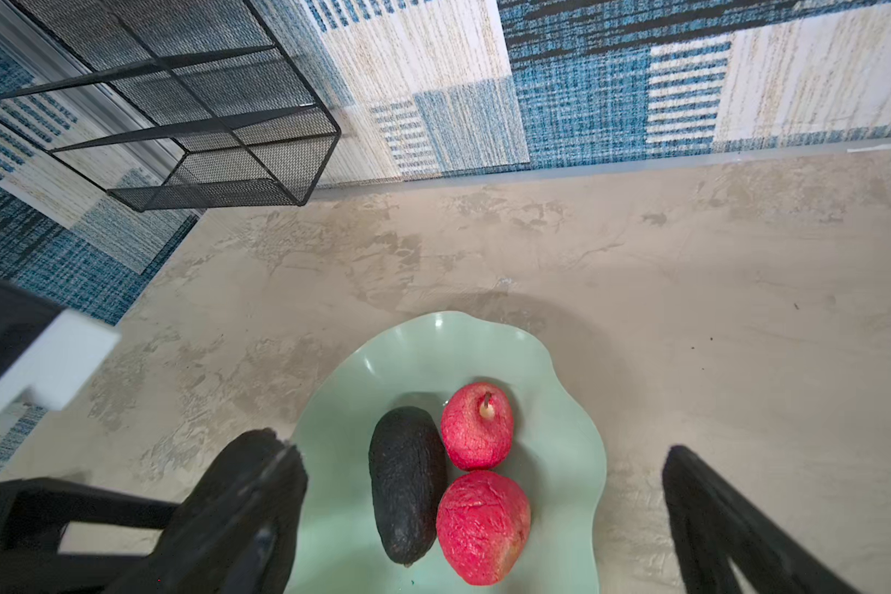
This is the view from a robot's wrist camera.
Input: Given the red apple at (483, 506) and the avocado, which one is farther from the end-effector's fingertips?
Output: the avocado
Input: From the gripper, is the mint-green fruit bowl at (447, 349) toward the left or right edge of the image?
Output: left
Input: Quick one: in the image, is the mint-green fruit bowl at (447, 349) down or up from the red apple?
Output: up
